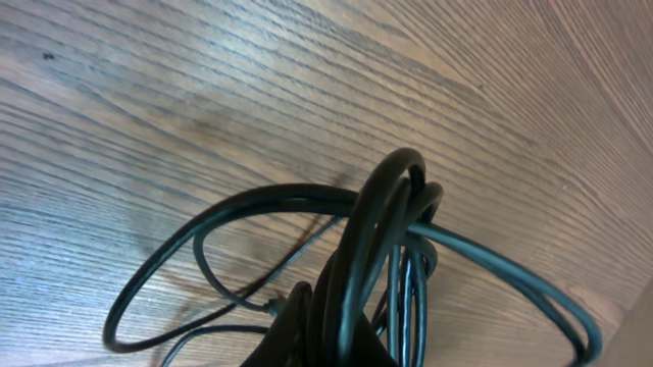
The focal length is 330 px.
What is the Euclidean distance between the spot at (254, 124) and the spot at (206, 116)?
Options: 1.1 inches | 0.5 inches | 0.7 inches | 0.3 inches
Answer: 1.1 inches
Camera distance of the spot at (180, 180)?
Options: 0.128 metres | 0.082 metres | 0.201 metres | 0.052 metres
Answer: 0.201 metres
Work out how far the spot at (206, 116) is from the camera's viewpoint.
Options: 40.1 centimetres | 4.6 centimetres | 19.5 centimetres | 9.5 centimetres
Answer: 19.5 centimetres
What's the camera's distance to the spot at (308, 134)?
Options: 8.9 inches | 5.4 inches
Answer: 8.9 inches
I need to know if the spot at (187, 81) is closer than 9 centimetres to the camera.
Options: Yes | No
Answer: No
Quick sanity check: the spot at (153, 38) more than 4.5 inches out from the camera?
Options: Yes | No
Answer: Yes
